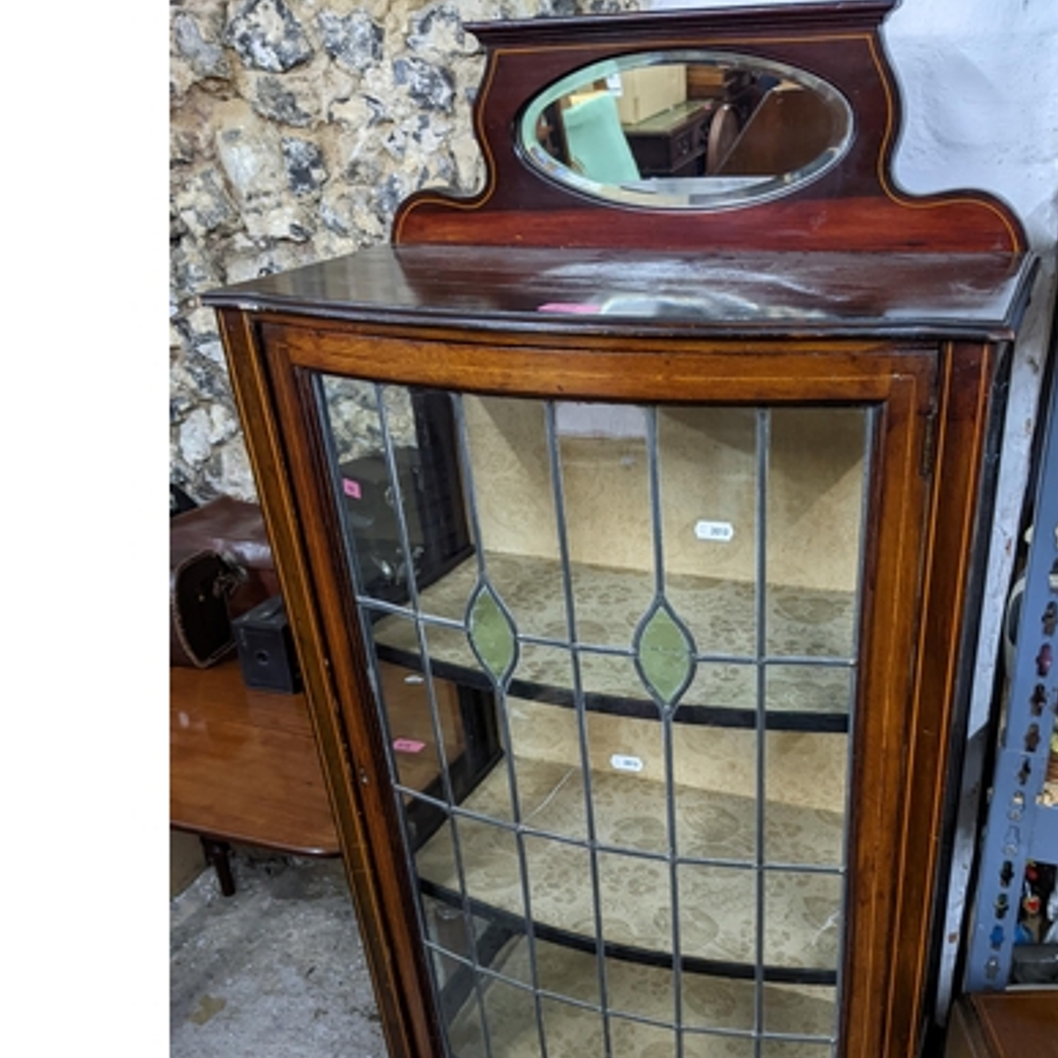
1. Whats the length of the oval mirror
298 mm
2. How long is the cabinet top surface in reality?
621 mm
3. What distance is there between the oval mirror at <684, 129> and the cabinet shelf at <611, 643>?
482 mm
